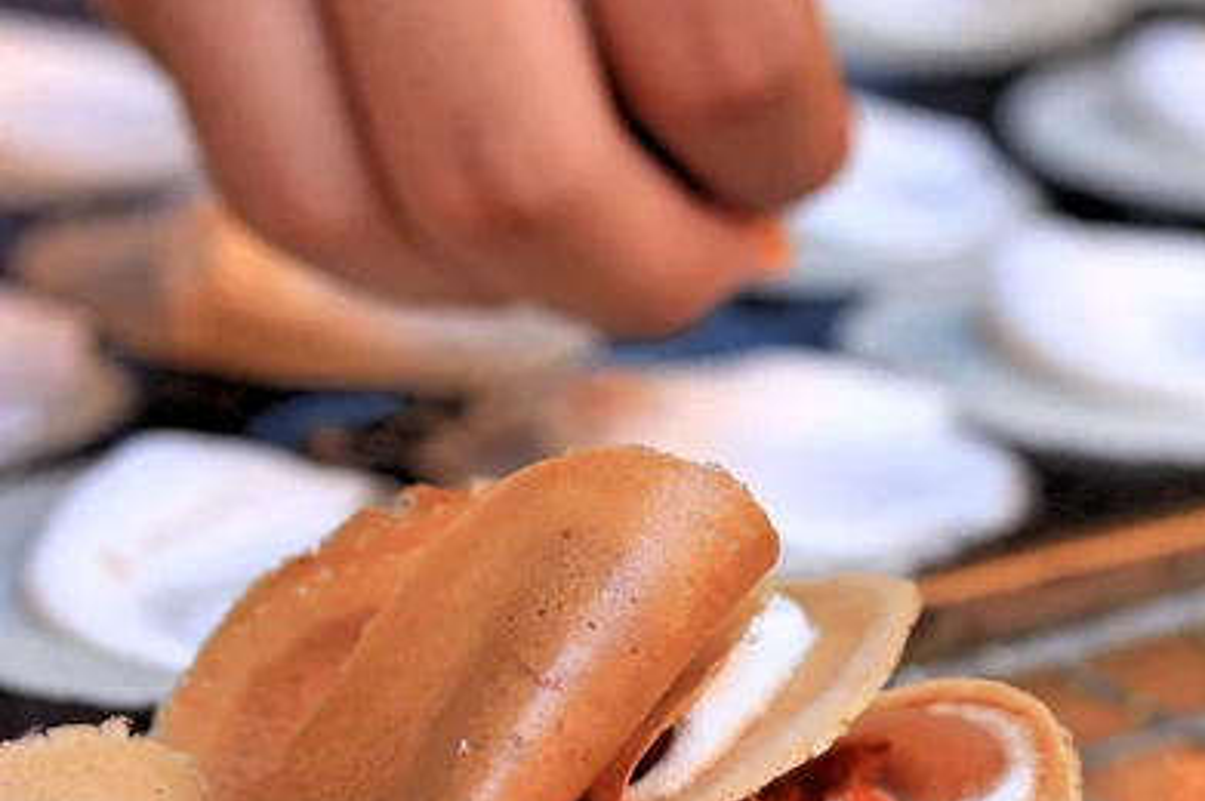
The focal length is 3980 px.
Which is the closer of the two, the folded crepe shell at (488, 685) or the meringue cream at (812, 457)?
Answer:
It's the folded crepe shell.
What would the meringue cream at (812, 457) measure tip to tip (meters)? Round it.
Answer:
It's 0.05 meters long.
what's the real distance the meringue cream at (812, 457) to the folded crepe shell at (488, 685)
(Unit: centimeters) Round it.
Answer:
They're about 14 centimeters apart.
